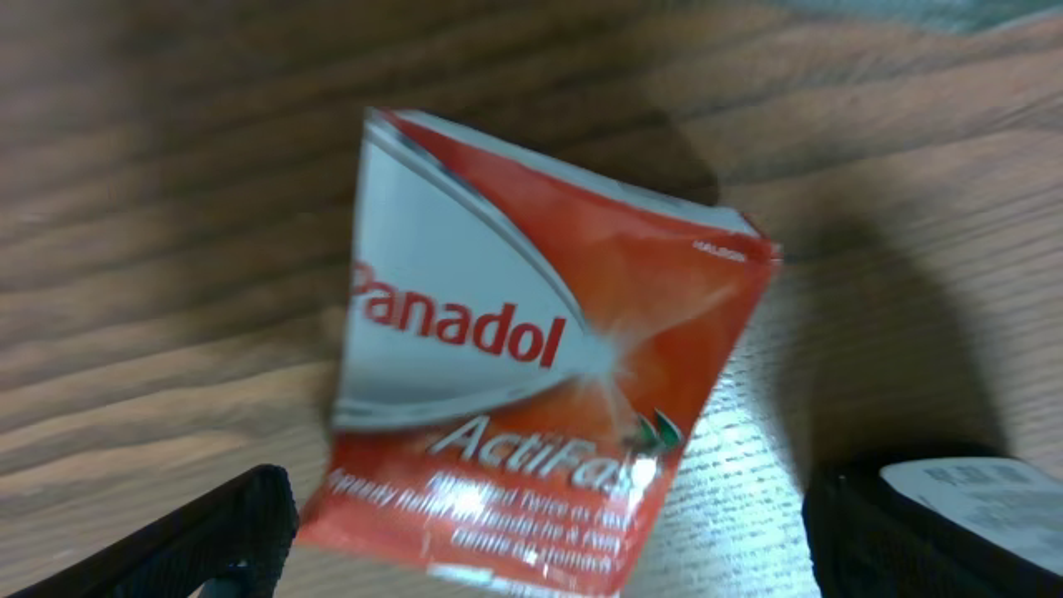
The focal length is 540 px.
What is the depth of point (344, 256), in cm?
12.3
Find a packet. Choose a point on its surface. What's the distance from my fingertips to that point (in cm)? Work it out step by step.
Where the fingertips would meet: pixel (531, 490), depth ≈ 9.5 cm
Packet: pixel (555, 288), depth ≈ 8.7 cm
Forward = object depth - fingertip depth = 8.7 - 9.5 = -0.8 cm
Right of the fingertips ≈ 0.4 cm
Down from the fingertips ≈ -3.6 cm
Total distance = √(forward² + right² + down²) = √((-0.8)² + 0.4² + (-3.6)²) = 3.7 cm
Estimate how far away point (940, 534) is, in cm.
6.7
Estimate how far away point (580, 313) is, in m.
0.088
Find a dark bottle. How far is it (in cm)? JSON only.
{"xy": [935, 520], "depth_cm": 7.0}
